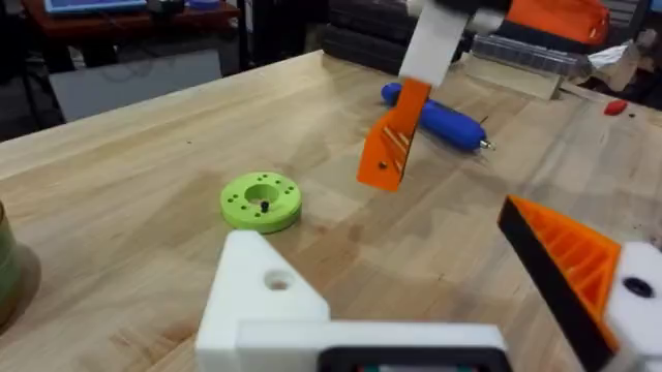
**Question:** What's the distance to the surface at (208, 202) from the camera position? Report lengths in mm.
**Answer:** ~432 millimeters.

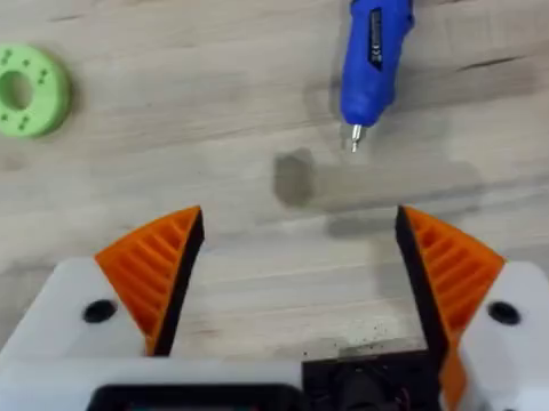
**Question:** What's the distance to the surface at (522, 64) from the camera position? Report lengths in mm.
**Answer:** ~376 millimeters.

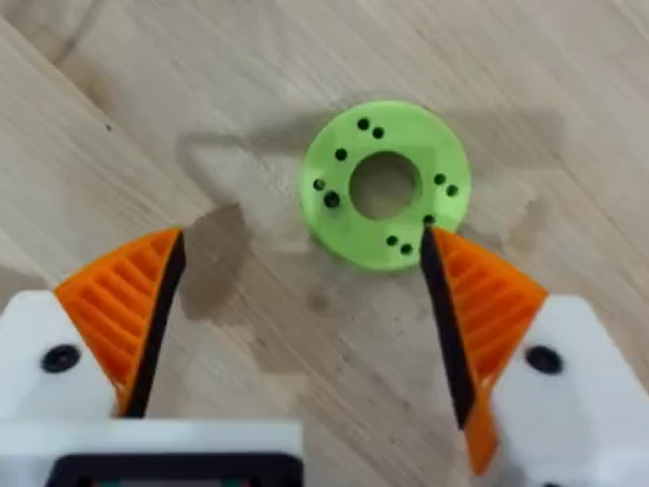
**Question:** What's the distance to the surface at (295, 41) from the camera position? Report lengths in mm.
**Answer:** ~271 millimeters.

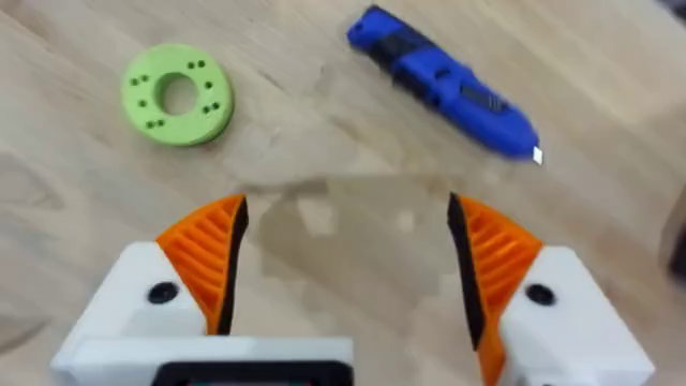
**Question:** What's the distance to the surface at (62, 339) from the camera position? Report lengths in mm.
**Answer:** ~353 millimeters.

